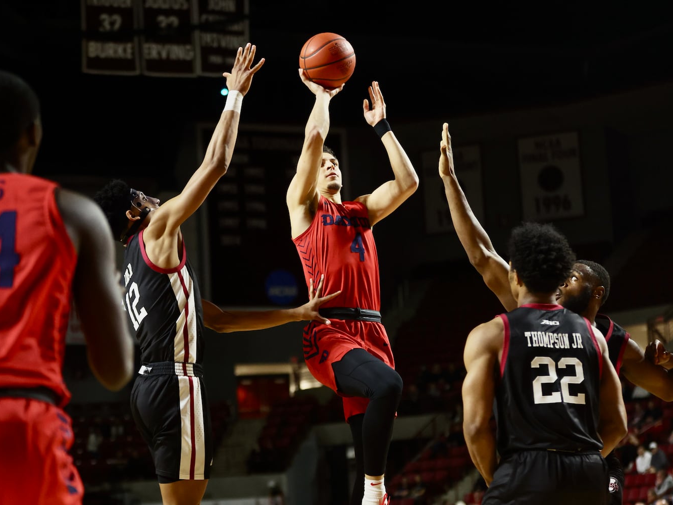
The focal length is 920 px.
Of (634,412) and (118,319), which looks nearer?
(118,319)

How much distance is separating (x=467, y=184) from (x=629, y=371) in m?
17.8

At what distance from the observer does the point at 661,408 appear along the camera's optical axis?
15.3 meters

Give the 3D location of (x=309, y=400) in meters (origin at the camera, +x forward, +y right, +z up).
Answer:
(19.87, -0.59, -3.19)

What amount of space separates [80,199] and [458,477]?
48.3ft

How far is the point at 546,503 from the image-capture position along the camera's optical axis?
348 cm

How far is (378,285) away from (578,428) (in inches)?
86.9

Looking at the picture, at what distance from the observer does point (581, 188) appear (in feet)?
72.2

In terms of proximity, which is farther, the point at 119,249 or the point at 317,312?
the point at 119,249

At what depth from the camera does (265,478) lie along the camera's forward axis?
58.5 ft

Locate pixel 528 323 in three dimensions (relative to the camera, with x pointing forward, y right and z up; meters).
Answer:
(3.54, 0.73, -0.27)

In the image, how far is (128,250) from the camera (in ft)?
16.6

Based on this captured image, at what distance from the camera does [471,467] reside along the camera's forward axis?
53.9 ft

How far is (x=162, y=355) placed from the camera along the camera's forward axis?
4847 mm

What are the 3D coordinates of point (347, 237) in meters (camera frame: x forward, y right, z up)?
(5.57, 0.07, 0.09)

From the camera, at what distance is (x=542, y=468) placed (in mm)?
3479

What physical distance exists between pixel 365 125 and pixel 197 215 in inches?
228

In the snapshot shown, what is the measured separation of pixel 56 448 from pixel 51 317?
0.35 meters

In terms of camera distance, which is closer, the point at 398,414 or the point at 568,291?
the point at 568,291

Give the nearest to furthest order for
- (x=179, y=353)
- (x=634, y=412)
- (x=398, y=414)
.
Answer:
(x=179, y=353)
(x=634, y=412)
(x=398, y=414)

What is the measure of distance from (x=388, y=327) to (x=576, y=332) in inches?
761

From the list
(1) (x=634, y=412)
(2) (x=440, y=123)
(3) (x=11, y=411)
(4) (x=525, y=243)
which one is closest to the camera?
(3) (x=11, y=411)

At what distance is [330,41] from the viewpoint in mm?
5955
